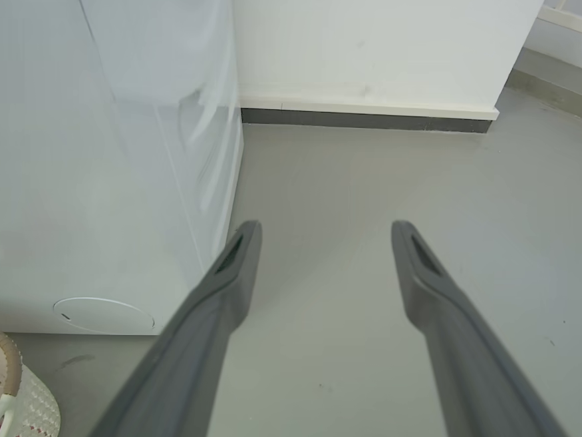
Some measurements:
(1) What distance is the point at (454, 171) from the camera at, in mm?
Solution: Approximately 788 millimetres.
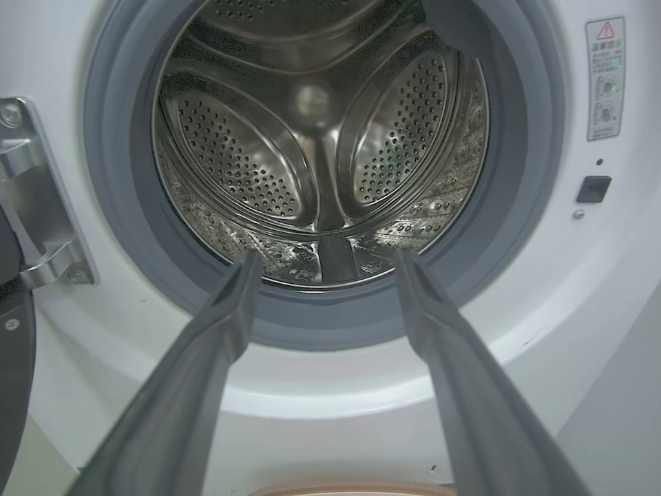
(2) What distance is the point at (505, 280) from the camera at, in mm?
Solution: Approximately 313 millimetres.
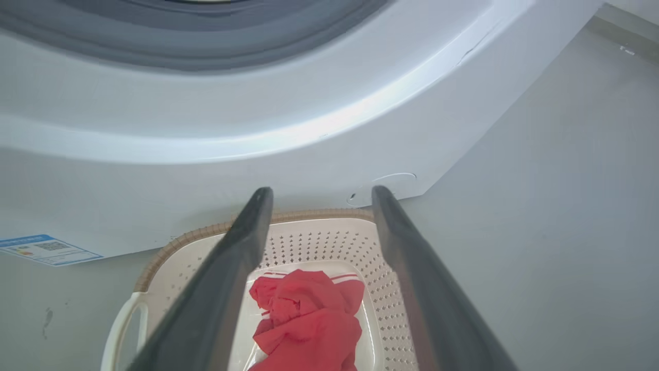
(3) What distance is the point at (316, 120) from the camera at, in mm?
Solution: Approximately 256 millimetres.
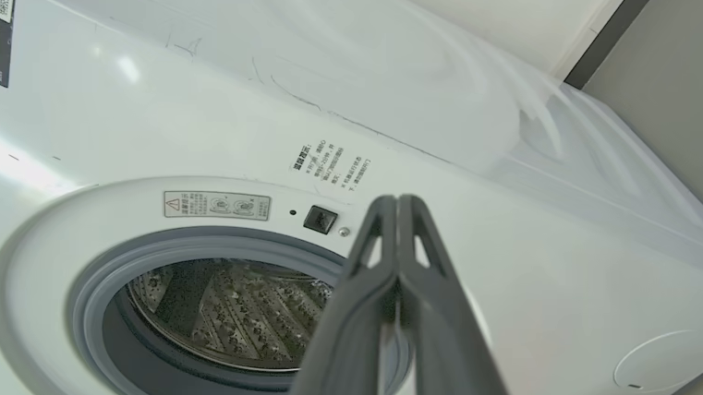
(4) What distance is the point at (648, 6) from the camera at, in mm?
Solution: Approximately 796 millimetres.
